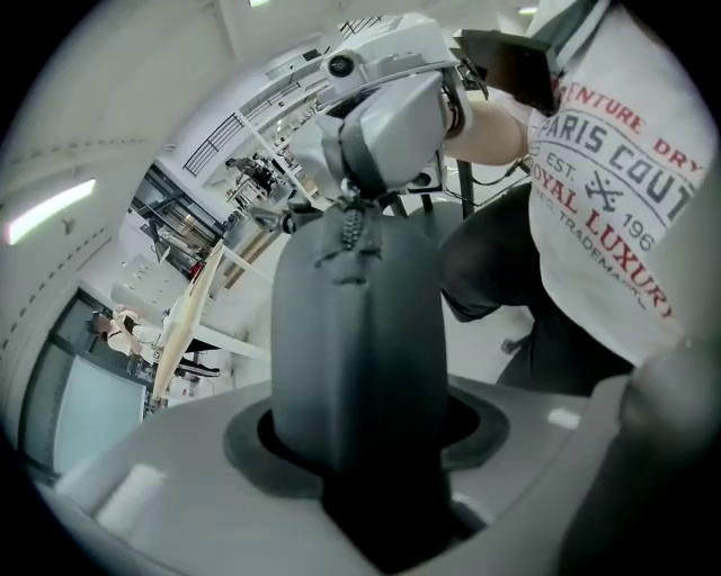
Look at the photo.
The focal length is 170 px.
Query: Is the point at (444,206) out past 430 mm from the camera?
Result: yes
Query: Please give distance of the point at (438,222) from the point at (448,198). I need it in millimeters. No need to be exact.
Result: ~356 mm
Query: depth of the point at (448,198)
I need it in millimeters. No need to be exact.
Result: ~1027 mm
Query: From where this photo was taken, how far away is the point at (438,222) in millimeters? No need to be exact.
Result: ~855 mm
